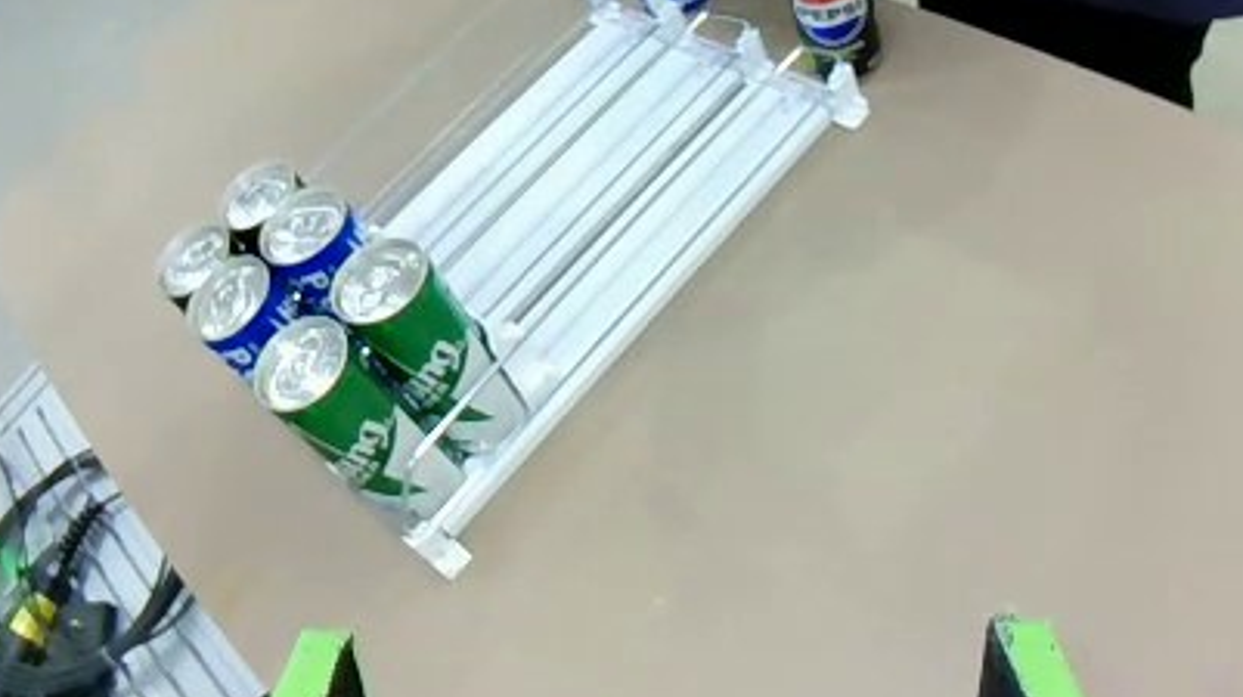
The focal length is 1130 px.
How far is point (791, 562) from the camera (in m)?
0.541
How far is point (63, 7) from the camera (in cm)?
318.2
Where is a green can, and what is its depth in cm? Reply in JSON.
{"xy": [392, 295], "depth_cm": 51.7}
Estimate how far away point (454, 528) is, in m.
0.596
